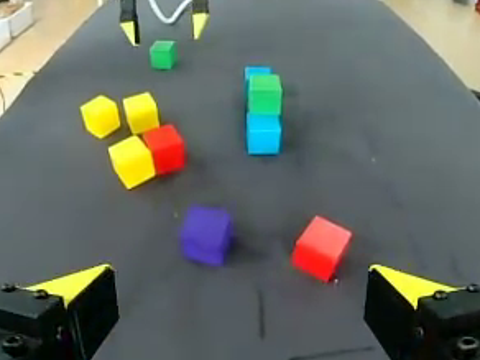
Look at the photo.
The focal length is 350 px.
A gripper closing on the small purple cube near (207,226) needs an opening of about 3.5 cm.
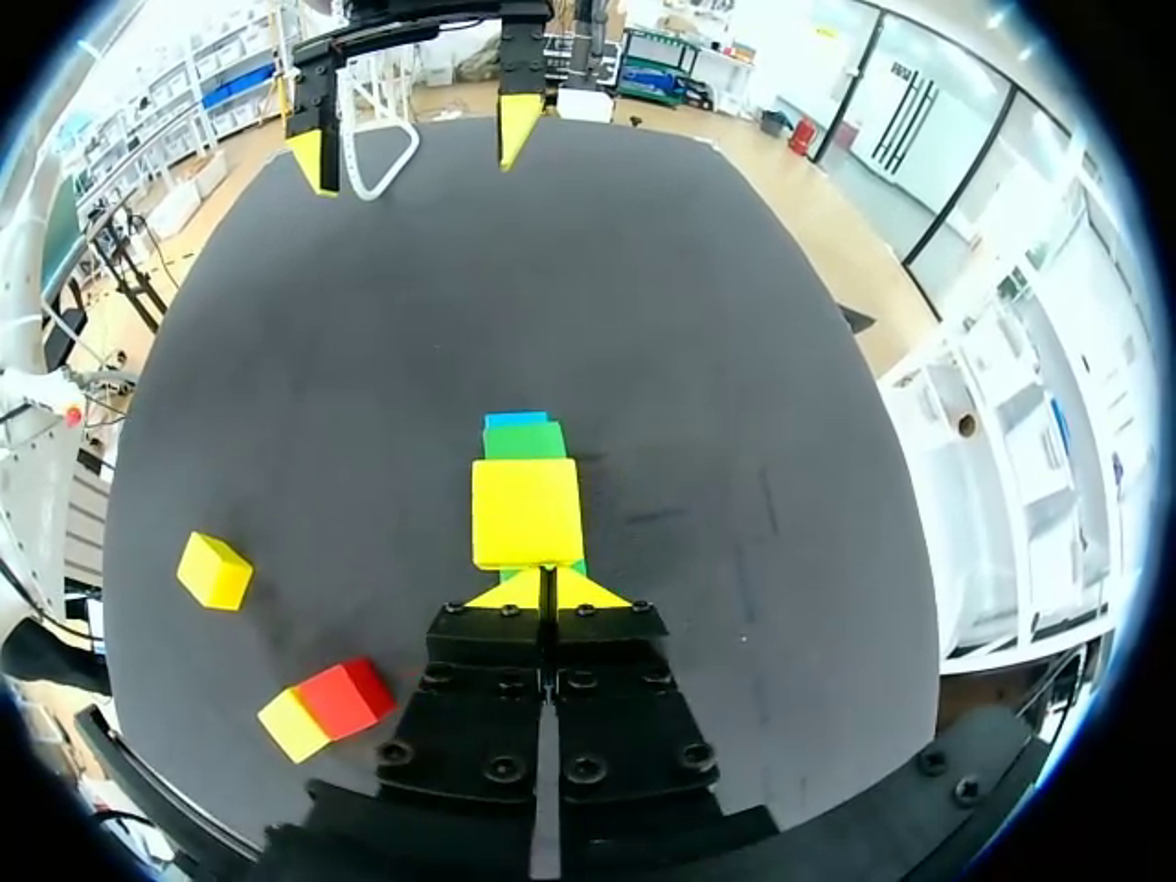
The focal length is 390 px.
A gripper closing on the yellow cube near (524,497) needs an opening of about 2.9 cm.
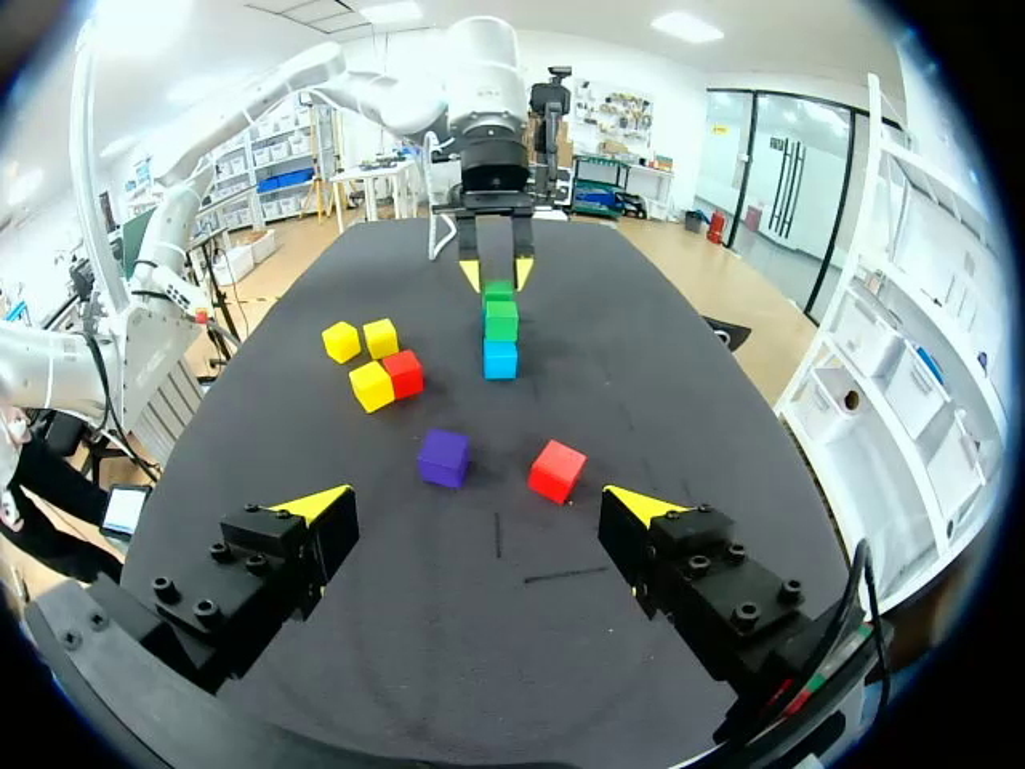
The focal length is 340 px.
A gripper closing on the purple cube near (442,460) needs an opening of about 3.4 cm.
